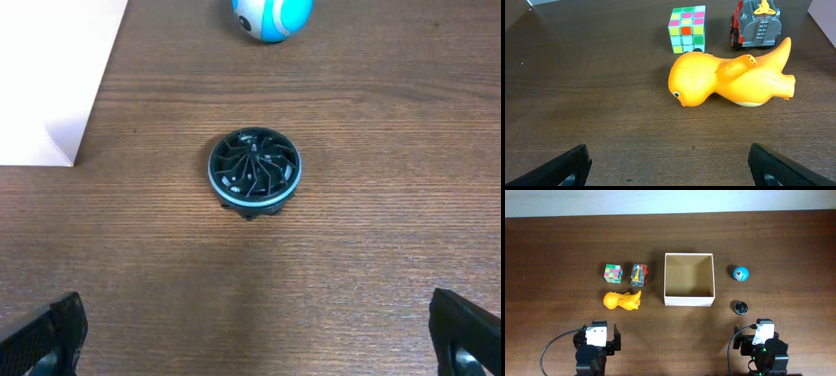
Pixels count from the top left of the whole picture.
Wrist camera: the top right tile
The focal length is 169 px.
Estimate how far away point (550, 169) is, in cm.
6.6
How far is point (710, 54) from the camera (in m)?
0.282
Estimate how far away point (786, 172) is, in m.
0.066
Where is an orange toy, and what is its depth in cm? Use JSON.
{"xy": [727, 80], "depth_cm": 18.3}
